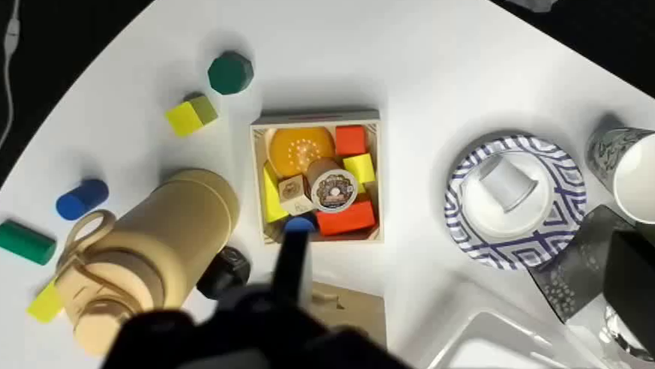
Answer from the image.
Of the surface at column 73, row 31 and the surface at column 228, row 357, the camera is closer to the surface at column 228, row 357.
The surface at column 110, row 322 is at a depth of 16 inches.
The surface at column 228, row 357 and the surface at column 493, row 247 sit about 22 inches from each other.
